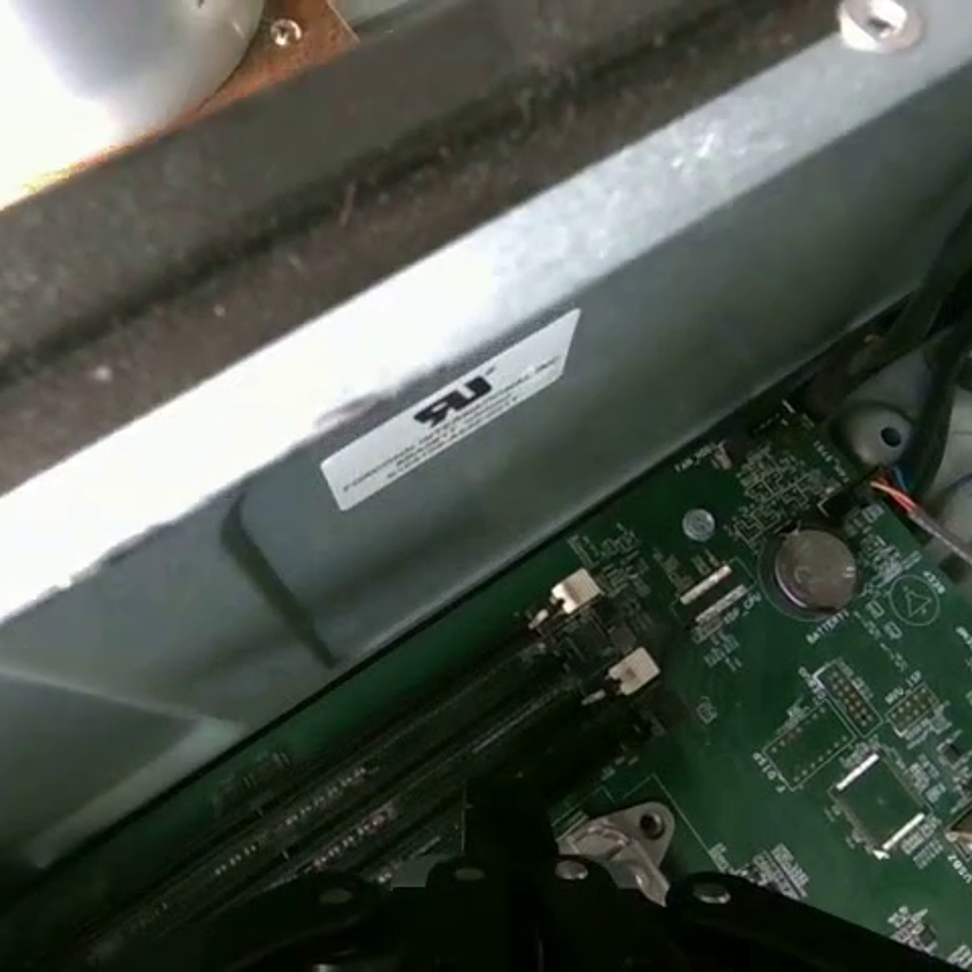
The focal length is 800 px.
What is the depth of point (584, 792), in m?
0.173
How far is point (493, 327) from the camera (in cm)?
4.0
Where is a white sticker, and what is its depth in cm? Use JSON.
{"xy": [491, 389], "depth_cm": 8.5}
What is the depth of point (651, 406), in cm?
14.2
